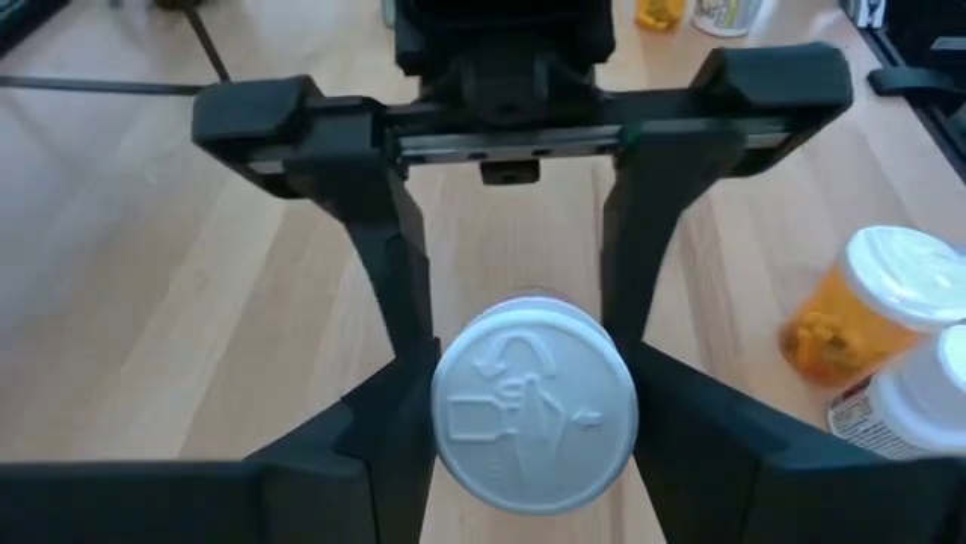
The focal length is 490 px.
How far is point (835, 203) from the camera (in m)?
0.295
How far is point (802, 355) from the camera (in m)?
0.226
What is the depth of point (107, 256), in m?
0.279
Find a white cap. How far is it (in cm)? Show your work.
Position in the image: (532, 401)
Endpoints: (432, 405), (636, 405)
Size in the image = 636 − 432 = 204 px
True size ≈ 3.6 cm
Depth = focal length × true size ÷ size in the image = 490 × 3.6 ÷ 204 = 8.6 cm
